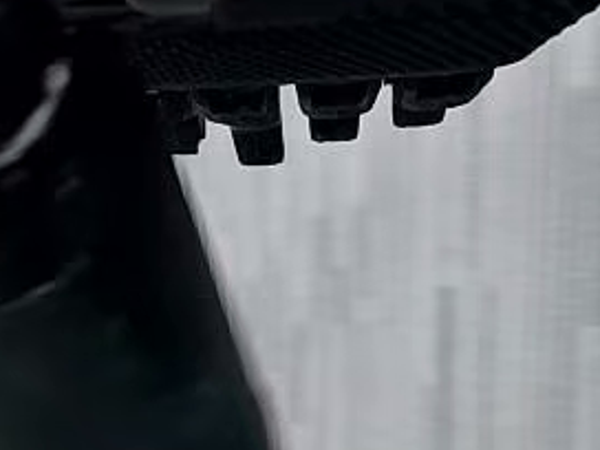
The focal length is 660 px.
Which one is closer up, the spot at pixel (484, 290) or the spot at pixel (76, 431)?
the spot at pixel (76, 431)
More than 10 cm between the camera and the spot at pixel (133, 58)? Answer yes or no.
no
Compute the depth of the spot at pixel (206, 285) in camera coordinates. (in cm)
7.6 cm
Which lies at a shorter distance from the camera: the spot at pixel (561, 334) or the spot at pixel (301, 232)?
the spot at pixel (561, 334)
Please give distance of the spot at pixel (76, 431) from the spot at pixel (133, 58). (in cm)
4.0 cm
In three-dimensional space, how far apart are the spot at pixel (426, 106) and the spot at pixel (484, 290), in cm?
70.9 cm
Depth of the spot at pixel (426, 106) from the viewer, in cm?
13.4 cm
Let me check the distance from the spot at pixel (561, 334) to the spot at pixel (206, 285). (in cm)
71.2 cm
